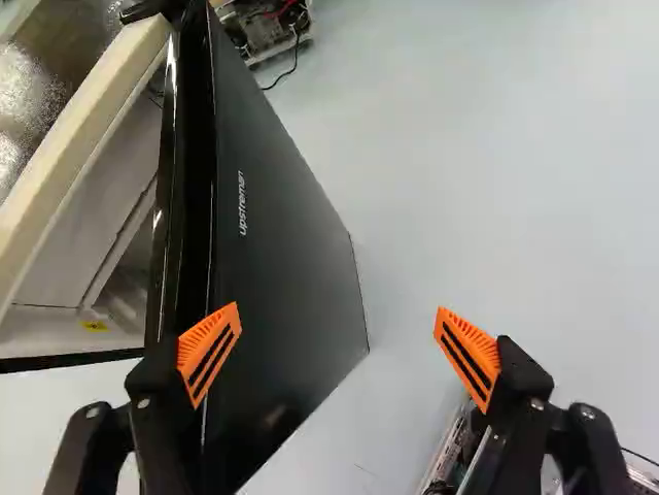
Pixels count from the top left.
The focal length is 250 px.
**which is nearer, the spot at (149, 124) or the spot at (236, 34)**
spot at (149, 124)

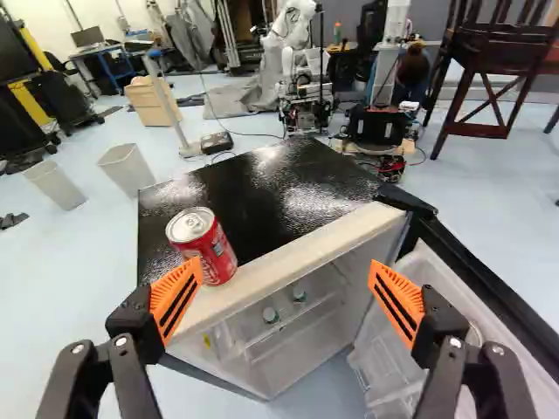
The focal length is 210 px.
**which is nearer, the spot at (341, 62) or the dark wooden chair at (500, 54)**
dark wooden chair at (500, 54)

